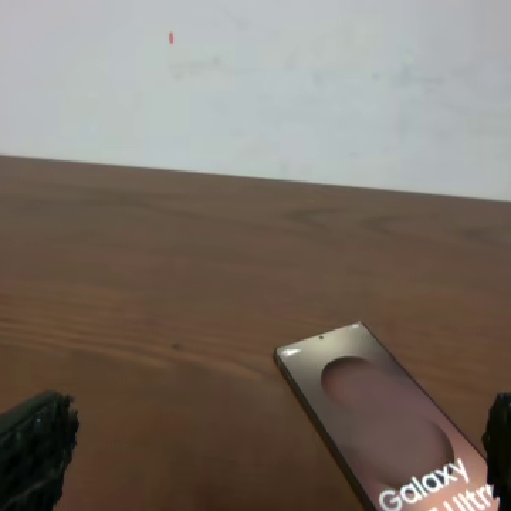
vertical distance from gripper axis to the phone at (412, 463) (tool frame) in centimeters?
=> down 15.0 cm
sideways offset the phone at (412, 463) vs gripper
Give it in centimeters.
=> right 7.3 cm
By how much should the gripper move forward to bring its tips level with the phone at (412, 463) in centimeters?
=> 11.3 cm
